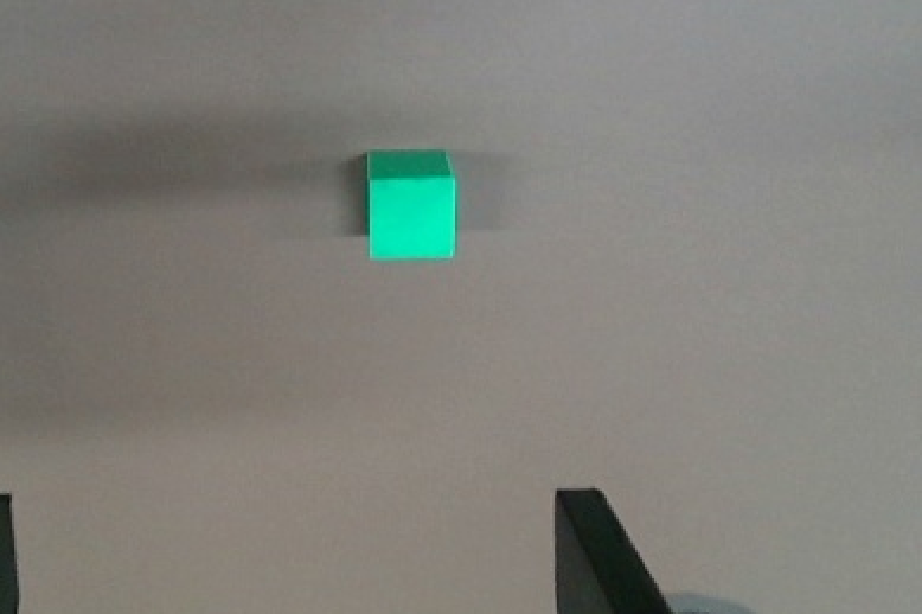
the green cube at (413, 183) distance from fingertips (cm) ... 21.9
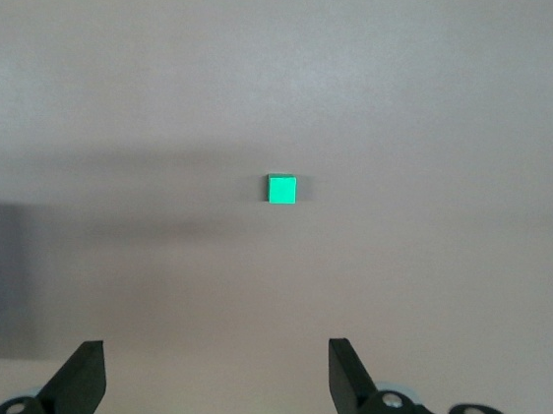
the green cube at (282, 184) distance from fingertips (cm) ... 36.7
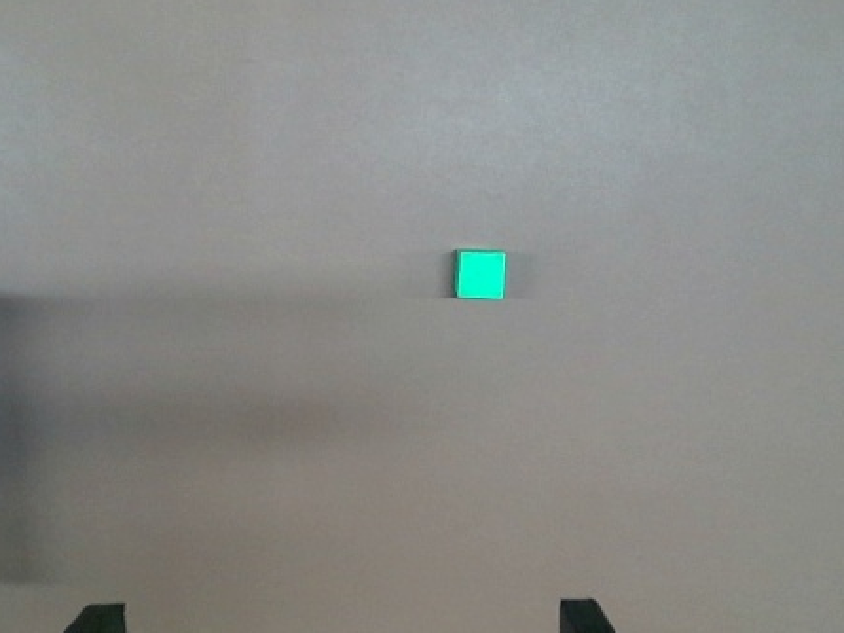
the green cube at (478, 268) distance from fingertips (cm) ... 42.8
